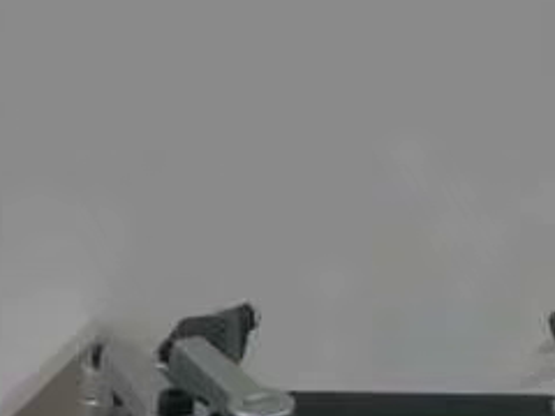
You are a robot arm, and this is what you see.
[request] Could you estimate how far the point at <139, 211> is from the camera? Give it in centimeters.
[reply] ~72.9 centimeters
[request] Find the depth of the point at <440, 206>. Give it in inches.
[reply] ~26.4 inches
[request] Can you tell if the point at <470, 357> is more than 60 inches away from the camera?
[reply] no
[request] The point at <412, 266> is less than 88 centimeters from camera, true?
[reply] yes
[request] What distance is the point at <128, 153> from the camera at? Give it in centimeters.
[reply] ~71.7 centimeters
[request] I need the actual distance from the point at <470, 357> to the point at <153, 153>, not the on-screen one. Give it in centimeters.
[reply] ~34.6 centimeters
